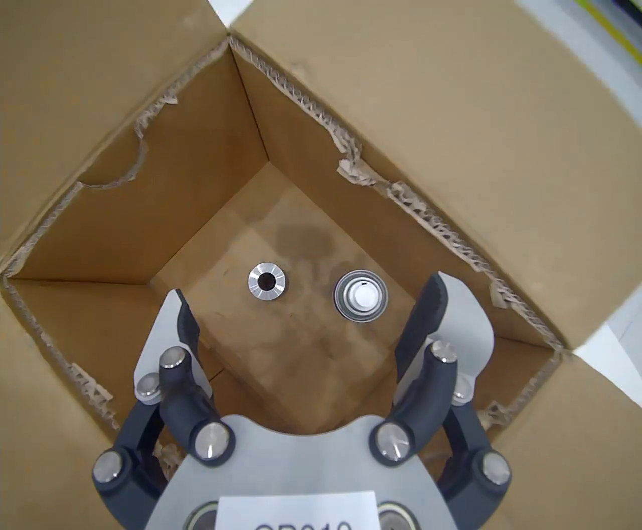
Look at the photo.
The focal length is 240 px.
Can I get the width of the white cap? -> 36mm
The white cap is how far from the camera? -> 274mm
